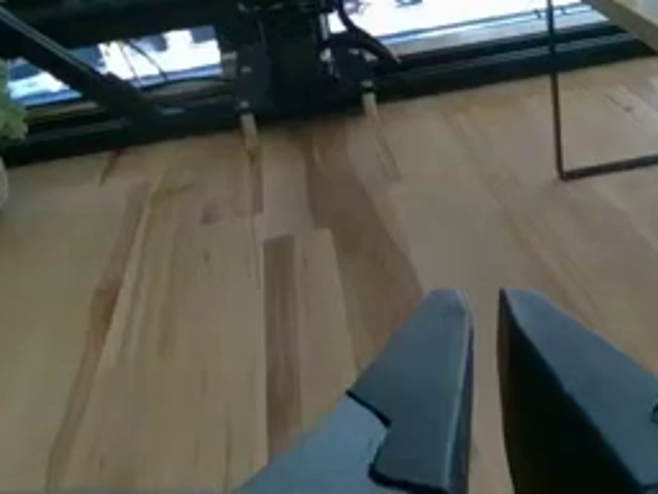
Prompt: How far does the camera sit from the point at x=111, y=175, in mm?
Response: about 691 millimeters

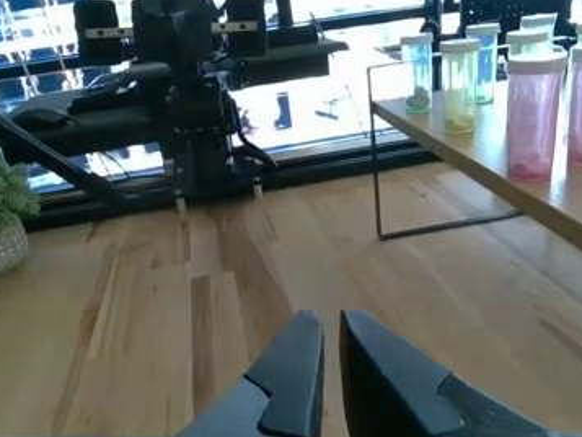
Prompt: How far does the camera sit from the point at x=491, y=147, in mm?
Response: about 340 millimeters

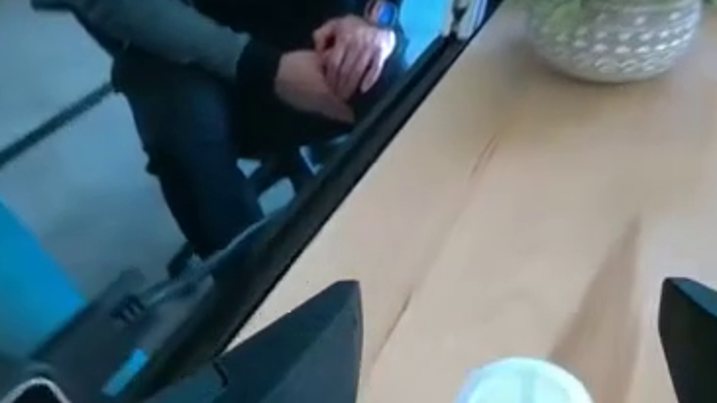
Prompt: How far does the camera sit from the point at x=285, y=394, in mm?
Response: about 72 millimeters

